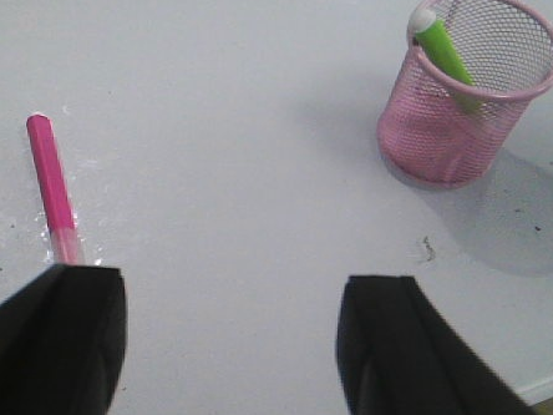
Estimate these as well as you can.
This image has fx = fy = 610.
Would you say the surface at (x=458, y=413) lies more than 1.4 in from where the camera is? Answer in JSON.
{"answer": true}
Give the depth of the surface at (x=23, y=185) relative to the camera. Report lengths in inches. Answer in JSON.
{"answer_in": 15.5}
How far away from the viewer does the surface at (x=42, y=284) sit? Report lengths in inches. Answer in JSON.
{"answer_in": 4.1}
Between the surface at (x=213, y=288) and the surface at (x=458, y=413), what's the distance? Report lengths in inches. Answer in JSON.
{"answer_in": 11.6}
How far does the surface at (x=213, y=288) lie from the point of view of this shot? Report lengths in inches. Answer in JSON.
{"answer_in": 14.6}
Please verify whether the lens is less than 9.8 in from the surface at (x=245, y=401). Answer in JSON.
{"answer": false}
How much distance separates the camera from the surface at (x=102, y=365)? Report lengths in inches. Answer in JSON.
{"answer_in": 3.7}
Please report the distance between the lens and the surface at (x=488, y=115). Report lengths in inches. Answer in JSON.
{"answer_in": 13.7}
